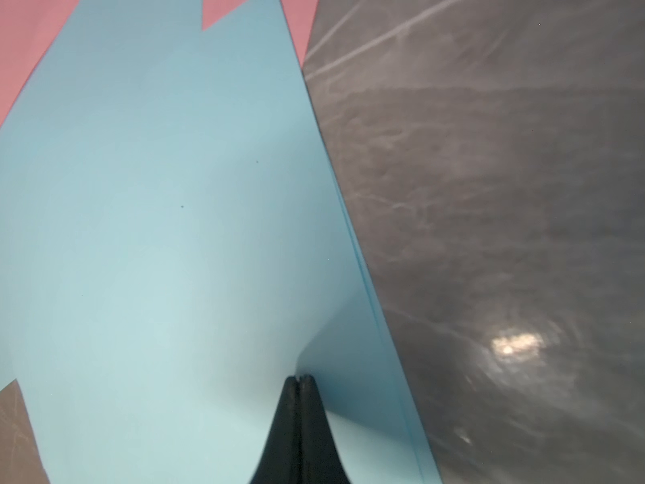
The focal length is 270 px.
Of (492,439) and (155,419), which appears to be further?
(155,419)

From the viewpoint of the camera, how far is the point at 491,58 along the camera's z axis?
2.95 inches

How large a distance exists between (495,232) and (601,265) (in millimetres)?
24

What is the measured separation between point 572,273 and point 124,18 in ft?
0.57

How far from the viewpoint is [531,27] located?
72 millimetres

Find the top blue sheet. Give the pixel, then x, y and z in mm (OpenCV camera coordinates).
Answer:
[156, 259], at (-72, 7, 111)

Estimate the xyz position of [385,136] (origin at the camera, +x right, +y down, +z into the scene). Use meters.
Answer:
(0.019, -0.030, 0.084)

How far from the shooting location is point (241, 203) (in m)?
0.10

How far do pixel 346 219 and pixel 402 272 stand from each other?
24 millimetres

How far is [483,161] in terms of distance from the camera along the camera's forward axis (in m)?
0.08

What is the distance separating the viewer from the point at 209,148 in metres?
0.10

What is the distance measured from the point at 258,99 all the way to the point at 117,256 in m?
0.09

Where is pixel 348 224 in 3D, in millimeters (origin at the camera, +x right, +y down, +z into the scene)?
(8, -6, 90)

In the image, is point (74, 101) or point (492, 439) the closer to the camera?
point (492, 439)

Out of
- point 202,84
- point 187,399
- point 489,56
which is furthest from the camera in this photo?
point 187,399

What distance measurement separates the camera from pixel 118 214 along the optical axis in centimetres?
11.4

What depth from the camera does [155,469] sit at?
128 millimetres

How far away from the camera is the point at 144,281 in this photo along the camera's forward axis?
0.11 m
